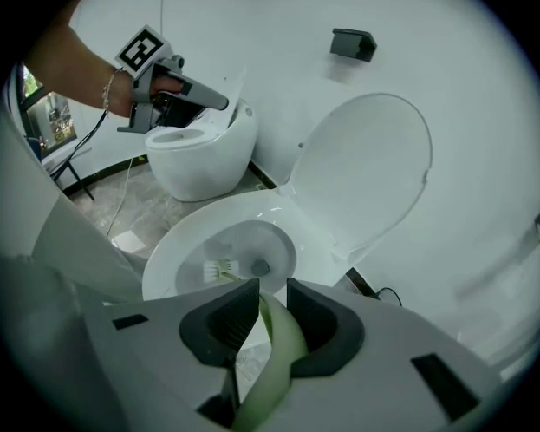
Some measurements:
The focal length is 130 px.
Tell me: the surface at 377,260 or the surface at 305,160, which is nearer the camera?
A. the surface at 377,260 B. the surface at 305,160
B. the surface at 305,160
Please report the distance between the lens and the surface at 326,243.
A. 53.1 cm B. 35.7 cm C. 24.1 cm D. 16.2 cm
B. 35.7 cm
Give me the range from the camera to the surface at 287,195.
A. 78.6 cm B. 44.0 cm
B. 44.0 cm
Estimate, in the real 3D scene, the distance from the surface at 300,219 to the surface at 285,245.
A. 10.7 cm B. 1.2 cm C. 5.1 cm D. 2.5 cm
A. 10.7 cm
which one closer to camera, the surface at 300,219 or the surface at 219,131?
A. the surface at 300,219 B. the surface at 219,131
A. the surface at 300,219
